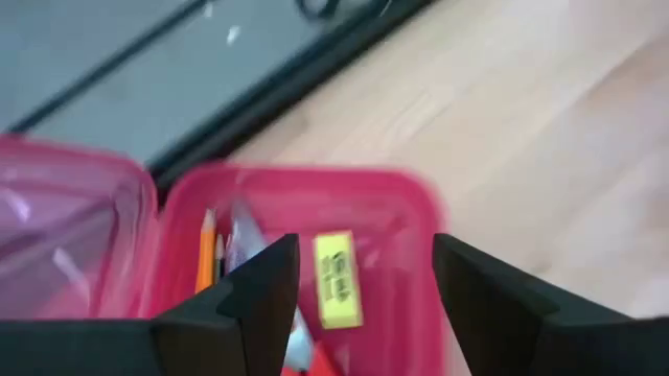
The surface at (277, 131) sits 223 mm from the camera.
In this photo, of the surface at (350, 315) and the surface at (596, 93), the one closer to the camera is the surface at (350, 315).
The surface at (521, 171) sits 199 mm from the camera.
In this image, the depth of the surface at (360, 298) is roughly 187 mm.
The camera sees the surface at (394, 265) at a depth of 190 mm.
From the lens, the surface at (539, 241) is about 187 mm away.
